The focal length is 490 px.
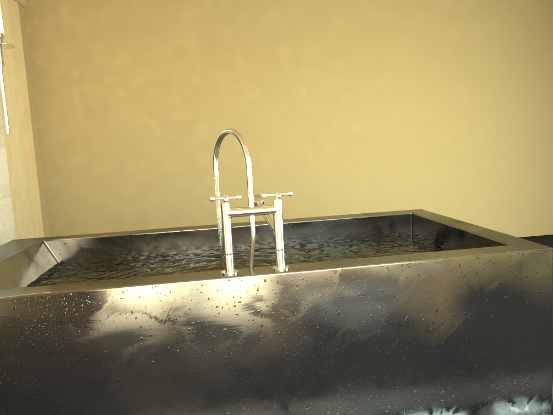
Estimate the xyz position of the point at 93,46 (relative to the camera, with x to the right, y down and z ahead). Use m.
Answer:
(-1.71, -1.50, 4.51)

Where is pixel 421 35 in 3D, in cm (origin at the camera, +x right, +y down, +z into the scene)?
(147, -174, 489)

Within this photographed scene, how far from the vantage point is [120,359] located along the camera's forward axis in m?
1.49

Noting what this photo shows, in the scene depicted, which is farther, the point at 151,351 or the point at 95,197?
the point at 95,197

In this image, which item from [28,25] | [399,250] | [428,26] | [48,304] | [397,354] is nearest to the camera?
[48,304]

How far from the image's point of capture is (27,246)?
2.22m

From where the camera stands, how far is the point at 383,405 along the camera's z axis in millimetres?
1621

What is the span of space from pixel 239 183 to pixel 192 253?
2.47m

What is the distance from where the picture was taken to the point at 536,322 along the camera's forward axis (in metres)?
1.66

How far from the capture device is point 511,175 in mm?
5193

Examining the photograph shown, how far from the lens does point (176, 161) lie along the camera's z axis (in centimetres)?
473

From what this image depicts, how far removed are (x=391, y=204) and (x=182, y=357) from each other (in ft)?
12.7

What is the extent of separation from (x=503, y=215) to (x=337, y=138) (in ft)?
6.62

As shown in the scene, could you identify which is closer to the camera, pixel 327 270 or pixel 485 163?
pixel 327 270

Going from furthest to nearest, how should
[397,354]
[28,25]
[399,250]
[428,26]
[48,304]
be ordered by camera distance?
[428,26]
[28,25]
[399,250]
[397,354]
[48,304]

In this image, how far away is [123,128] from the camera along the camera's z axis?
15.2 ft

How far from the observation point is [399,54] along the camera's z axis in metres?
4.88

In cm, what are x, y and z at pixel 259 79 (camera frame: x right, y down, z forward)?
(-17, -125, 474)

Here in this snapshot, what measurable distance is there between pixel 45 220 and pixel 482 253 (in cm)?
412

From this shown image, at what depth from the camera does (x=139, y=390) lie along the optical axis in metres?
1.51

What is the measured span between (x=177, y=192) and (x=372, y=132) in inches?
80.8

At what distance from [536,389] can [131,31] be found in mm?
4292

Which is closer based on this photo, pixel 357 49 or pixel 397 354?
pixel 397 354
